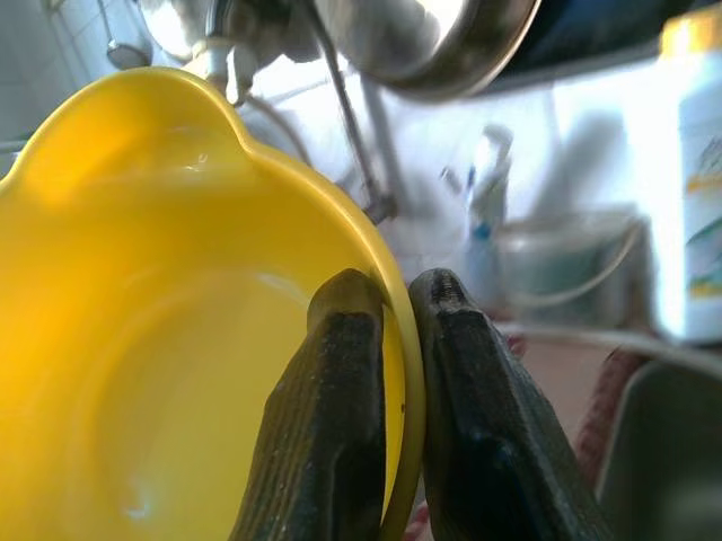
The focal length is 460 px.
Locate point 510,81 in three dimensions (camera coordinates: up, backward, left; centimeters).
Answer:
(16.3, -40.2, -13.3)

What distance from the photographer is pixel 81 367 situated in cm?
15.1

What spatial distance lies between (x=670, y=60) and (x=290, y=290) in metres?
0.32

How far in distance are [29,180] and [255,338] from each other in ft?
0.25

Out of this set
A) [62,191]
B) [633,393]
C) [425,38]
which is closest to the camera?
[62,191]

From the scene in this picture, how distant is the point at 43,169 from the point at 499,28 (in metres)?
0.34

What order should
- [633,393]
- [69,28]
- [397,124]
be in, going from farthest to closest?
[69,28] → [397,124] → [633,393]

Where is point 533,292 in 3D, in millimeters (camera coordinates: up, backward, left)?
(-23, -376, -143)

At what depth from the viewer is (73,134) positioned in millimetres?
118

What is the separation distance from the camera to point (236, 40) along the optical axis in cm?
37.3

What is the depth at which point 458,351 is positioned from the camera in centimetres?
6.6

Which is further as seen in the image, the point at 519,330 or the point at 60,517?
the point at 519,330

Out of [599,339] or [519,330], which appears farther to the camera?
[519,330]

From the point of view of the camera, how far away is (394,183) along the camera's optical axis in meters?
0.55

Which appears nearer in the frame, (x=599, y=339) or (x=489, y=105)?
(x=599, y=339)

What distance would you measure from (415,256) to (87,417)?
46.1 cm

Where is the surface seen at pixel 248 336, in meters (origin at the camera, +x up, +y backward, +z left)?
(-0.021, -0.134, 0.033)

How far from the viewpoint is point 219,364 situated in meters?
0.14

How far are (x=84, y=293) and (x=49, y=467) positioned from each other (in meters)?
0.06

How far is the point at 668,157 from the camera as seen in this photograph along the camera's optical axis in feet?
0.96

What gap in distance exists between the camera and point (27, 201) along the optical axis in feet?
0.42

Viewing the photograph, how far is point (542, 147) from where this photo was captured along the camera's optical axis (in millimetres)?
430

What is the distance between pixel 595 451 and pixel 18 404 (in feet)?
0.99
